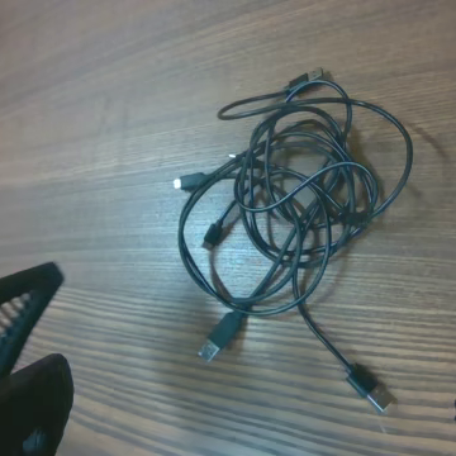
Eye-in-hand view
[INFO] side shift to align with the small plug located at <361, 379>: right: 5.6 cm
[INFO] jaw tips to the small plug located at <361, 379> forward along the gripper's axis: 12.3 cm
